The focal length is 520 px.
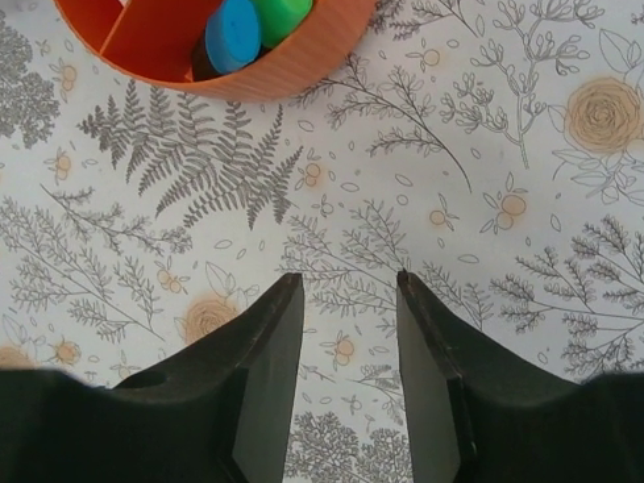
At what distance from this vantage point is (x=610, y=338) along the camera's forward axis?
0.903 ft

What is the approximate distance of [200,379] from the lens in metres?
0.08

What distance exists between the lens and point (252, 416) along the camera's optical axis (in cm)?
8.1

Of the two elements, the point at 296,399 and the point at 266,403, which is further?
the point at 296,399

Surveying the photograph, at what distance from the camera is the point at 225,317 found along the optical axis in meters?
0.34

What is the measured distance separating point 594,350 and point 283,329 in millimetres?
234

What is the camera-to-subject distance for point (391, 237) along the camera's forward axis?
0.30 meters

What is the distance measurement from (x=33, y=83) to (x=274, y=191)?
0.622 feet

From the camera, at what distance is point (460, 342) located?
0.302 feet

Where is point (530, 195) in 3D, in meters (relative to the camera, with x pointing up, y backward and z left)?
(0.025, -0.277, -0.114)

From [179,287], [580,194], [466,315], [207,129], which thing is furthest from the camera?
[179,287]

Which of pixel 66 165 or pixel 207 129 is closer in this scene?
pixel 207 129

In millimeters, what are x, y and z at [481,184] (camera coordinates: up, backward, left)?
(32, -283, -89)

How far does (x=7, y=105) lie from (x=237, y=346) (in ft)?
1.18

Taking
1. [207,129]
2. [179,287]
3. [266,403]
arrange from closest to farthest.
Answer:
1. [266,403]
2. [207,129]
3. [179,287]

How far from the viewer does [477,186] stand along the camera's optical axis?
0.28 meters

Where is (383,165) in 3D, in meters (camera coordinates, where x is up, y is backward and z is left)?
(0.044, -0.298, -0.036)

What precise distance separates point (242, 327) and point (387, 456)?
25.4 centimetres

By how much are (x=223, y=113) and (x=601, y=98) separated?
21.7cm

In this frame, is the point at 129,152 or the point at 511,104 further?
the point at 129,152

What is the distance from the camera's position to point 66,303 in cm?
37.5

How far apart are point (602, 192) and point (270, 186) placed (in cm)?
18.9

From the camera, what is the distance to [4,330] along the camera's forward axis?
0.40m
